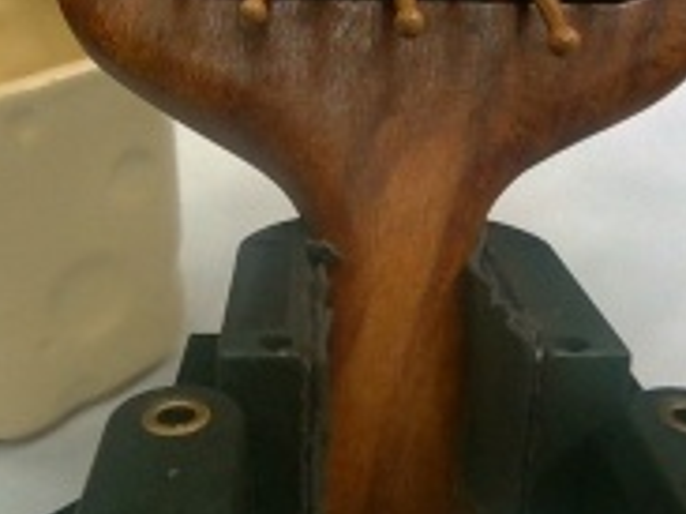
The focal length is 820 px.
[request] the camera and the surface at (x=118, y=272) more than 5.7 inches apart?
[reply] Yes.
[request] Need the farther of the surface at (x=110, y=320) and the surface at (x=612, y=350) from the camera.
[reply] The surface at (x=110, y=320).
[request] am i right that the surface at (x=579, y=114) is further from camera than the surface at (x=9, y=31)
[reply] No.
